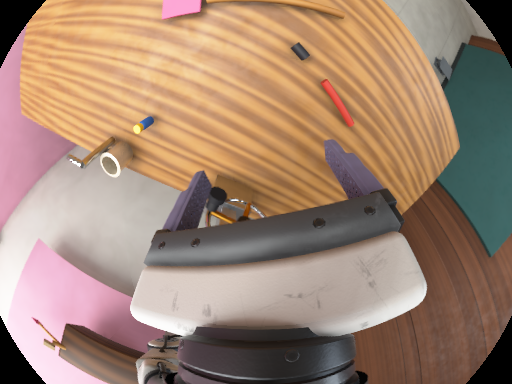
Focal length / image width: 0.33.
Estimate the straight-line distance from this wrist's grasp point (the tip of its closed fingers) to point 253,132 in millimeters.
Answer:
237

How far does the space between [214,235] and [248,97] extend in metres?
0.321

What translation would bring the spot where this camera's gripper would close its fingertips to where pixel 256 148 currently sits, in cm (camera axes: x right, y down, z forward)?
(-0.6, -7.6, 23.7)

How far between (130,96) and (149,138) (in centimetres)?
12.1

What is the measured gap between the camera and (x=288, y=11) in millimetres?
188

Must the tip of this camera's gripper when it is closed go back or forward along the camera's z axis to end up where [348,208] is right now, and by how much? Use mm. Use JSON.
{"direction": "back", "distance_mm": 92}

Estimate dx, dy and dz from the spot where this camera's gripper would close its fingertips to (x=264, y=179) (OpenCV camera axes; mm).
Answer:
(15, -8, 295)

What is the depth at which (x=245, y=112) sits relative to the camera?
332 mm

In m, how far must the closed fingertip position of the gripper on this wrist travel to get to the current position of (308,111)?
0.253

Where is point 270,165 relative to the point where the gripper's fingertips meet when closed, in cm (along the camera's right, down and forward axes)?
(2.9, -4.0, 26.7)

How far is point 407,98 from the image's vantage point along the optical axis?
27.0cm

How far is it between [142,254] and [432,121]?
1.606 meters

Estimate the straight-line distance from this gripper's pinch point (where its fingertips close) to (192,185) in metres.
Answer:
0.065

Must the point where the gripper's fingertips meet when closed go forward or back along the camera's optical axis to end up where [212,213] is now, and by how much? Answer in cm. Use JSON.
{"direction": "forward", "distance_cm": 9.3}

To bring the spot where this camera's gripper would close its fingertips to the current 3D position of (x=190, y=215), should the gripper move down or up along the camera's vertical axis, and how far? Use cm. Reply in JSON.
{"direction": "down", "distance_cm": 4.2}

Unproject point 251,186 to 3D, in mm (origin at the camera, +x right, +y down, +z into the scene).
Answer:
(-12, -15, 460)

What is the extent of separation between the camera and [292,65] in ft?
0.870

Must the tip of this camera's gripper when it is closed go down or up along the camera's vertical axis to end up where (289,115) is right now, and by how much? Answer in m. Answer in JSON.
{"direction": "up", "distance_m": 0.138}

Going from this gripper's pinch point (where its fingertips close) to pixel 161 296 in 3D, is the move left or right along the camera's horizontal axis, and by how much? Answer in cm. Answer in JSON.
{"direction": "left", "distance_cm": 4.2}

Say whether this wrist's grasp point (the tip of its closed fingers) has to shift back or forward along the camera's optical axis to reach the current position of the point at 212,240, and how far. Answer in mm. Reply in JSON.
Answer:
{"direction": "back", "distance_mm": 84}
